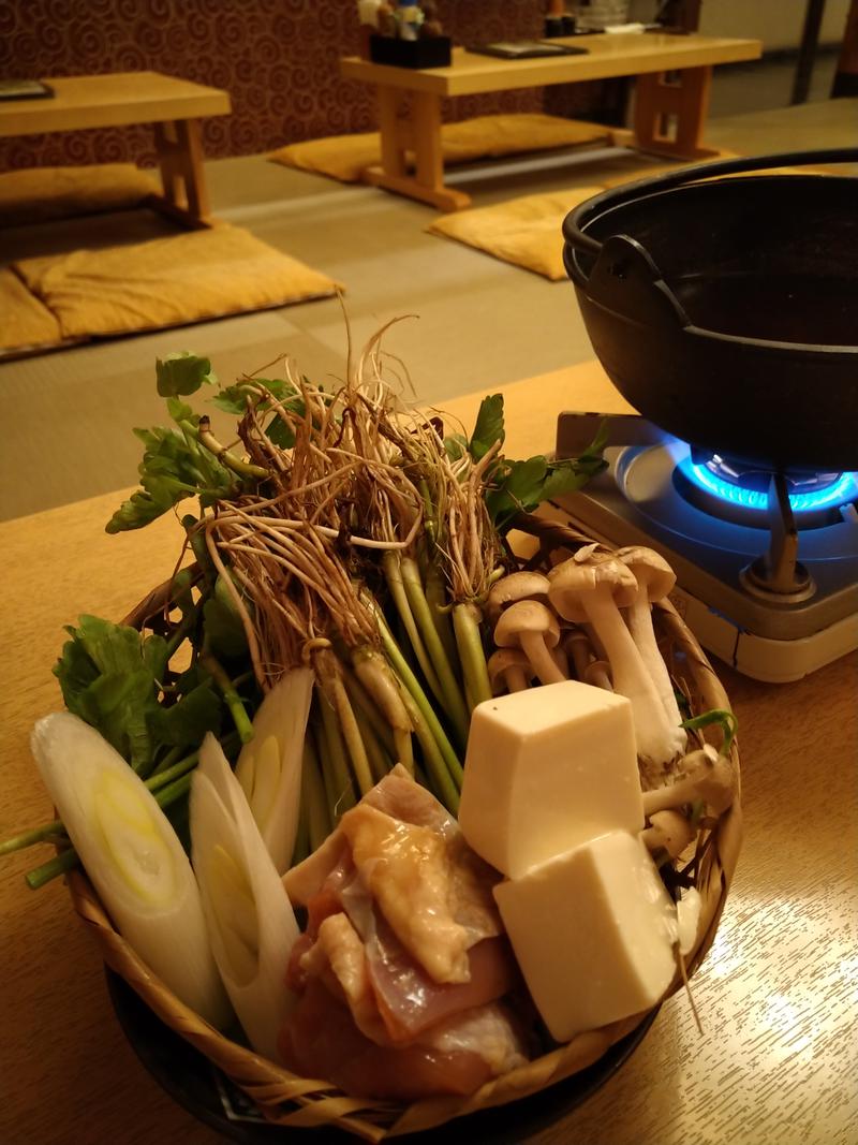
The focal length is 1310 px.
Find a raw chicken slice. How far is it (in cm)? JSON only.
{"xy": [403, 1066], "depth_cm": 33.1}
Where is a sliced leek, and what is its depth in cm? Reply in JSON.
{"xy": [241, 901], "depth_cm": 38.5}
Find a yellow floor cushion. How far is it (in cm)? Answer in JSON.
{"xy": [452, 143], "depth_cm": 201.4}
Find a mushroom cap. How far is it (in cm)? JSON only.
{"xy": [587, 582], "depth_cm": 41.8}
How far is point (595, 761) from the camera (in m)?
0.35
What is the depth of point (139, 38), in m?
1.98
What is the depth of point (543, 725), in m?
0.35
